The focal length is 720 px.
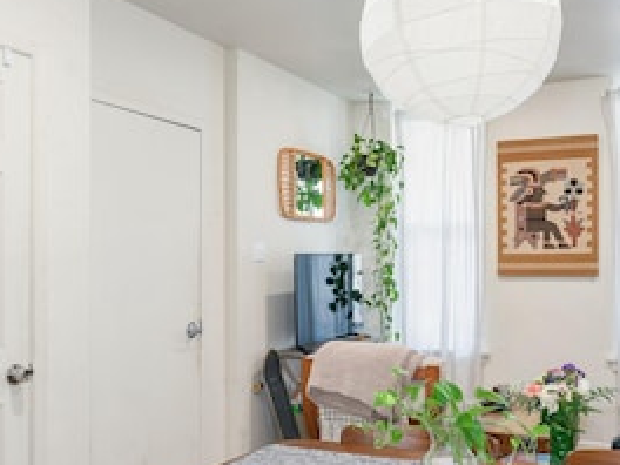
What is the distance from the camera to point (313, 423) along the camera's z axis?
4.17 meters

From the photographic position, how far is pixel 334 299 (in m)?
4.68

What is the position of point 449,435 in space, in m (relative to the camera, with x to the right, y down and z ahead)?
(0.30, 0.44, 1.54)

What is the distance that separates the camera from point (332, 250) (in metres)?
5.23

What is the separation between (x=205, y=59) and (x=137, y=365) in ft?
5.61

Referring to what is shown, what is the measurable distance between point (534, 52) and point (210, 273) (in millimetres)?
2882

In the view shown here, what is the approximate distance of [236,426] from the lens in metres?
4.14

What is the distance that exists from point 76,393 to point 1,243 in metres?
0.65

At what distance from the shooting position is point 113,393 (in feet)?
11.0

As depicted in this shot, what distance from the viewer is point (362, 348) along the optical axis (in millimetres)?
3811

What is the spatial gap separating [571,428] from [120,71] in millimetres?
2512

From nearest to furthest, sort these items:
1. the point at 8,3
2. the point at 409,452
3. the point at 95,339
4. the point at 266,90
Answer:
the point at 409,452, the point at 8,3, the point at 95,339, the point at 266,90

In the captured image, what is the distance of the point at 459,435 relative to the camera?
1529 mm

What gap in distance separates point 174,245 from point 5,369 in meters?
1.39

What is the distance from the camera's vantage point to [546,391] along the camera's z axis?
2.15 meters

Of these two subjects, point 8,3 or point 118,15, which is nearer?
point 8,3

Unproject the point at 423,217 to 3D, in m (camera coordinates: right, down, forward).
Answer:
(0.84, -0.11, 5.27)

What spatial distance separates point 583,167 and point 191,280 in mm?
2734

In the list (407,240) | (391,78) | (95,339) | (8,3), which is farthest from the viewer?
(407,240)

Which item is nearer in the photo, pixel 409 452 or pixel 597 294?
pixel 409 452

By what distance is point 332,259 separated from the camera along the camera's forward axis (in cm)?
468

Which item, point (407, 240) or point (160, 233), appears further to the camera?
point (407, 240)

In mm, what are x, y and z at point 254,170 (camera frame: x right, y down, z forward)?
(-320, -366, 4305)
